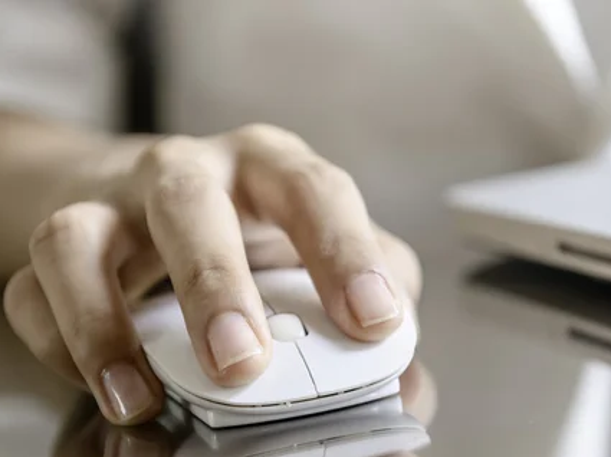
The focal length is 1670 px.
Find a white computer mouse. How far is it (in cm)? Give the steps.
Location: (293, 358)
Endpoints: (147, 355), (409, 358)
Apparent size = sqrt((409 - 147)^2 + (358 - 355)^2) = 262 px
Physical size: about 6.0 cm
Depth = focal length * physical size / apparent size = 1670 * 6.0 / 262 = 38.2 cm
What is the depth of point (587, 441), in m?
0.379
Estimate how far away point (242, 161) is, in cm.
45.9
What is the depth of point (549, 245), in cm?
50.5
